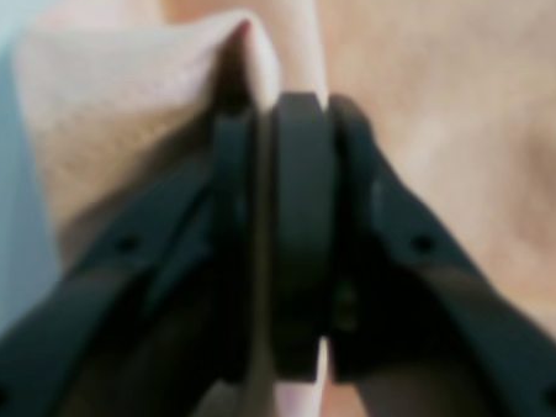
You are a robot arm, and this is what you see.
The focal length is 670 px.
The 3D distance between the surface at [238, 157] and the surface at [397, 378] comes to 0.04 m.
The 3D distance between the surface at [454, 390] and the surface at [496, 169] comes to 0.07 m.
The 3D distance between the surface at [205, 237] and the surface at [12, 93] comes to 0.09 m.
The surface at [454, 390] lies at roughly 0.07 m from the camera.
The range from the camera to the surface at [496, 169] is 0.13 m.
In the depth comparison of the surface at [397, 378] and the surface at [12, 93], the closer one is the surface at [397, 378].
